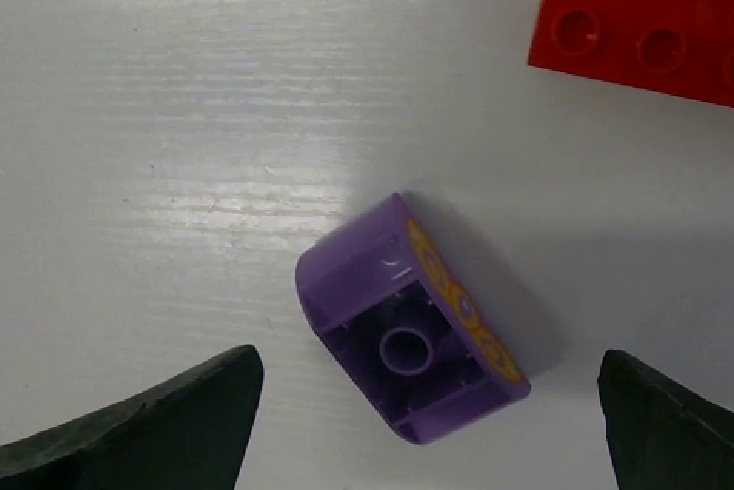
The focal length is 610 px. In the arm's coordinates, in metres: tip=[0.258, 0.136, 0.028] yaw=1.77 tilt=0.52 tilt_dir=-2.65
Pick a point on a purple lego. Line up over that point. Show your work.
Purple lego: at (383, 301)
Spot straight below the gripper: (427, 361)
Gap right in the picture ≈ -0.010 m
Gap up in the picture ≈ 0.016 m
Picture right, in the arm's axes = (cos(yaw), sin(yaw)) = (cos(1.77), sin(1.77)) = (-0.198, 0.980)
Picture up, in the arm's axes = (-sin(yaw), cos(yaw)) = (-0.980, -0.198)
Move = gap right * picture right + gap up * picture up = -0.010 * (-0.198, 0.980) + 0.016 * (-0.980, -0.198) = (-0.014, -0.013) m
Goal = tip + move = (0.258, 0.136) + (-0.014, -0.013) = (0.244, 0.123) m
Length of the move = sqrt((-0.014)^2 + (-0.013)^2) = 0.019 m
Lined up to begin with (within 0.02 m)? 0.019 < 0.02, so yes
